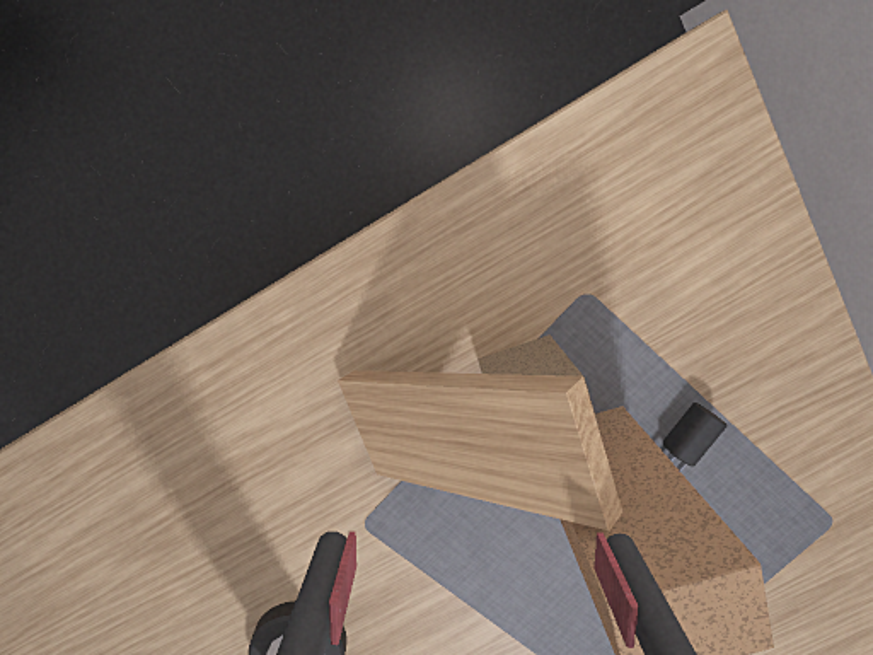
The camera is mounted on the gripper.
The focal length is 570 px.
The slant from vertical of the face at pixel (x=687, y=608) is 90°.
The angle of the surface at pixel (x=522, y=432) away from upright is 45°.
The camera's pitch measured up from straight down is 15°.
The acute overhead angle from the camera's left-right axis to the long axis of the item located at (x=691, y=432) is 57°.
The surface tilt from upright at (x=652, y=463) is 0°.
